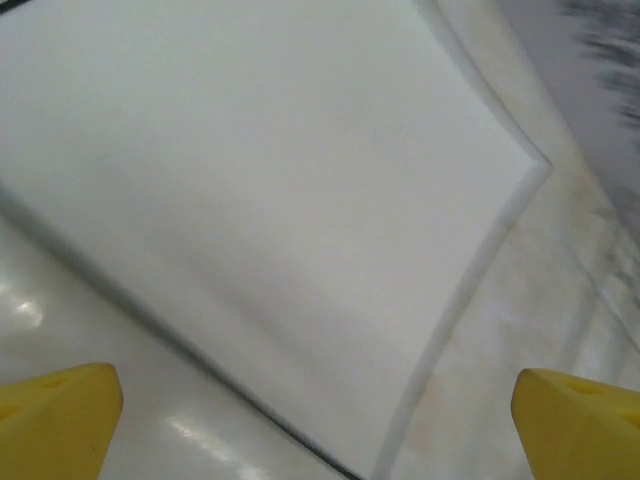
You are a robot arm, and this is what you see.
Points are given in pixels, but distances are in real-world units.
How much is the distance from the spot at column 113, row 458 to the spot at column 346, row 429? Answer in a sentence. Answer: The distance separating the spot at column 113, row 458 and the spot at column 346, row 429 is roughly 10.0 centimetres.
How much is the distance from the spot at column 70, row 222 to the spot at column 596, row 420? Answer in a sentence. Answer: The distance separating the spot at column 70, row 222 and the spot at column 596, row 420 is roughly 15.9 centimetres.
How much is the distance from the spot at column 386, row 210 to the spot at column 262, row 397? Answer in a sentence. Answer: The distance separating the spot at column 386, row 210 and the spot at column 262, row 397 is roughly 11.1 centimetres.
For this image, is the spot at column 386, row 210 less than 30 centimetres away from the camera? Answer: Yes
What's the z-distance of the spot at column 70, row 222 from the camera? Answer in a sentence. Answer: The spot at column 70, row 222 is at a depth of 13.9 centimetres.
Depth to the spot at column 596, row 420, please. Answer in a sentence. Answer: In camera coordinates, the spot at column 596, row 420 has a depth of 6.8 centimetres.
